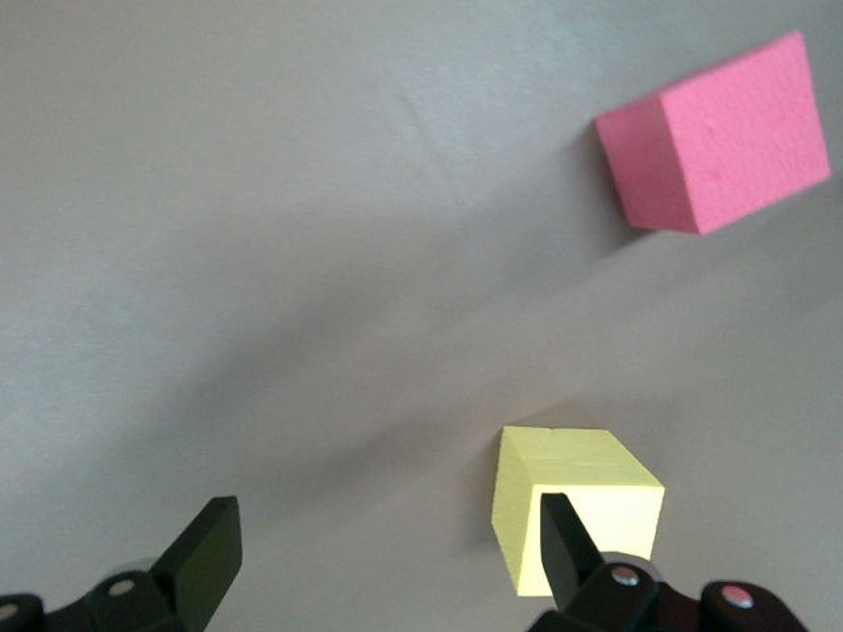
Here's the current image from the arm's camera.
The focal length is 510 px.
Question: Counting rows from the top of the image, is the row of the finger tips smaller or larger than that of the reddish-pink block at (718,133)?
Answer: larger

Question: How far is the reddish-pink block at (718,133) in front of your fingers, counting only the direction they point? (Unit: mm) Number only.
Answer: 49

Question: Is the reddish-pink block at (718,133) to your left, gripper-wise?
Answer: no

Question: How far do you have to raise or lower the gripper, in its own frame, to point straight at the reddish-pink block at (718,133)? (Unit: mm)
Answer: up: 127

